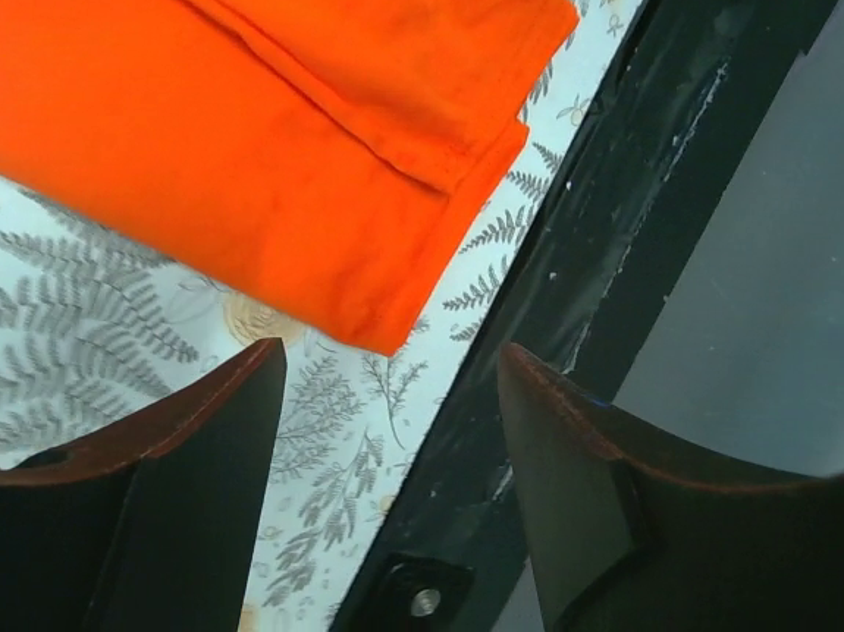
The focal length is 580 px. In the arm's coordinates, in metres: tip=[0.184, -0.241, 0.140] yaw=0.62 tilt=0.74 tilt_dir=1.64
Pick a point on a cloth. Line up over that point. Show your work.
Cloth: at (132, 71)
Where the gripper would land: (274, 263)
Gap right in the image ≈ -0.049 m
Gap up in the image ≈ 0.077 m
Image right, in the arm's axes = (cos(yaw), sin(yaw)) = (cos(0.62), sin(0.62)) = (0.814, 0.581)
Image up, in the arm's axes = (-sin(yaw), cos(yaw)) = (-0.581, 0.814)
Move = gap right × image right + gap up × image up = -0.049 × (0.814, 0.581) + 0.077 × (-0.581, 0.814) = (-0.085, 0.034) m
Target = tip + move = (0.184, -0.241) + (-0.085, 0.034) = (0.099, -0.207) m
Length of the move = √((-0.085)² + 0.034²) = 0.092 m
Already lined up (within 0.02 m)? 0.092 ≥ 0.02, so no
